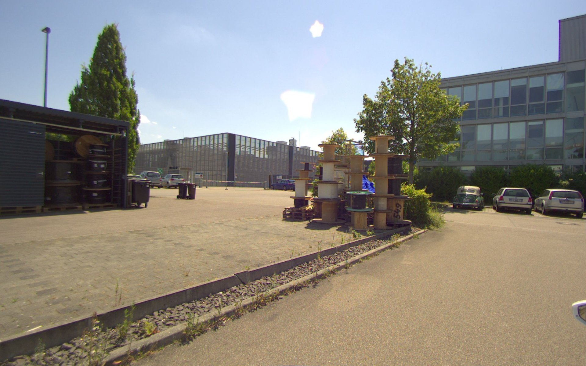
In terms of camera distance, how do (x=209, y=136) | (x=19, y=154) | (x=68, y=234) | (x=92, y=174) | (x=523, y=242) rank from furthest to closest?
(x=209, y=136) → (x=92, y=174) → (x=19, y=154) → (x=523, y=242) → (x=68, y=234)

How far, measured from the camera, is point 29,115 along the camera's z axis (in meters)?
11.7

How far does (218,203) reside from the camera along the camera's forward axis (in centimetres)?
1456

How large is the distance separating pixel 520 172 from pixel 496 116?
6.39 m

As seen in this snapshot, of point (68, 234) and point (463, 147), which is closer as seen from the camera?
point (68, 234)

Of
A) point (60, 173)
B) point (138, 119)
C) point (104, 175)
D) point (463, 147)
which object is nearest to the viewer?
point (60, 173)

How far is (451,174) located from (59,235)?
83.7 ft

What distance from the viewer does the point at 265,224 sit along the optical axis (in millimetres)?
9208

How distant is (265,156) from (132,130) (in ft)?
143

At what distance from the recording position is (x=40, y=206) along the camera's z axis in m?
11.0

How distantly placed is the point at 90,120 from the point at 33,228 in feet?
22.1

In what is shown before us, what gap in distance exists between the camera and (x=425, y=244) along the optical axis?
24.8 feet

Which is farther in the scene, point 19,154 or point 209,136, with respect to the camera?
point 209,136

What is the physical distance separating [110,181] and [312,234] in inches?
419

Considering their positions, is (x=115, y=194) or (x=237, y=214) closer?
(x=237, y=214)

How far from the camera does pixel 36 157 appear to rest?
10395mm

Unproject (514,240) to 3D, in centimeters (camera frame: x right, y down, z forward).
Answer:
(594, 145, 814)

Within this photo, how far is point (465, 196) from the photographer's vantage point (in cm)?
1889

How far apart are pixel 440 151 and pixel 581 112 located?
38.3 feet

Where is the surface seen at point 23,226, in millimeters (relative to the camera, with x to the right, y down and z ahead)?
(-6720, 983, 7421)

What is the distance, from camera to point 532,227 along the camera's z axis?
10.8 meters

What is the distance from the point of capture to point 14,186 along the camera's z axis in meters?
9.91

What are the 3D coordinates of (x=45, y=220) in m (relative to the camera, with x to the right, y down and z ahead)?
(-7.12, 0.95, 8.56)
